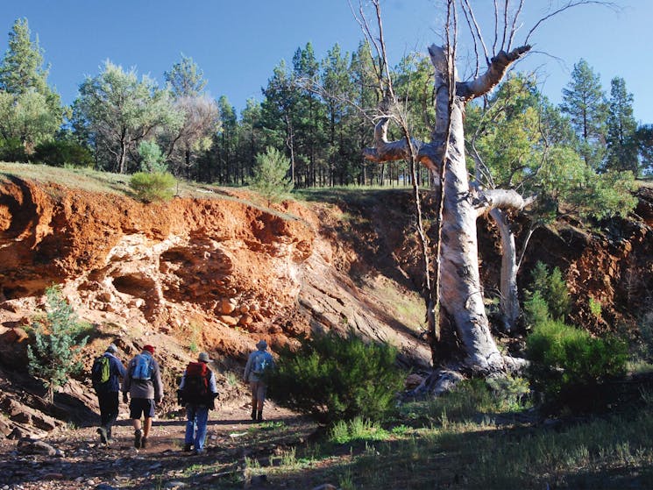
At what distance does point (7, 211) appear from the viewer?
10.3 m

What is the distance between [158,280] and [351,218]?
1238 centimetres

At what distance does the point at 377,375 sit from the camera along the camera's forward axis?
723 cm

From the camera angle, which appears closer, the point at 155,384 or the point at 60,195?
the point at 155,384

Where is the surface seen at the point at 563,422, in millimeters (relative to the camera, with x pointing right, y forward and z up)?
(3020, 6496, -2259)

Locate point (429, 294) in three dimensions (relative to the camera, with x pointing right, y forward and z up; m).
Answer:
(2.07, 10.20, -0.98)

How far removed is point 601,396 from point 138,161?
102ft

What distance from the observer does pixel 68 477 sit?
603cm

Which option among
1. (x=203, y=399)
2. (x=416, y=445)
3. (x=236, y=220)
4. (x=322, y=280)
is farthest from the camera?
(x=322, y=280)

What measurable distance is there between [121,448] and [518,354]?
14.6 meters

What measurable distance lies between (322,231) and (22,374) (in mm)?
14157

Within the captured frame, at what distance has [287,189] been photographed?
66.4 feet

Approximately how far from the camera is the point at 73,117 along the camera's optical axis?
42562 mm

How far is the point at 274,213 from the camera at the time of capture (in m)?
16.1

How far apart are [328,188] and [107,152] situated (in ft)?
68.5

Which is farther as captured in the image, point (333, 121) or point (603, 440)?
point (333, 121)

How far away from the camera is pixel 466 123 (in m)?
27.5

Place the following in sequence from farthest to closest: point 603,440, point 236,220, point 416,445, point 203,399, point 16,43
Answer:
point 16,43
point 236,220
point 203,399
point 416,445
point 603,440

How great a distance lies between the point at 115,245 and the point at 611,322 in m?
22.8

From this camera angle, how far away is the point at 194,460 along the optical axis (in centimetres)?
682

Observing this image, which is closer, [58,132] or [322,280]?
[322,280]

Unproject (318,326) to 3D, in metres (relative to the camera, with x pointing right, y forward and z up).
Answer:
(-0.25, 16.17, -2.59)

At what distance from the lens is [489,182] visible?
17453mm
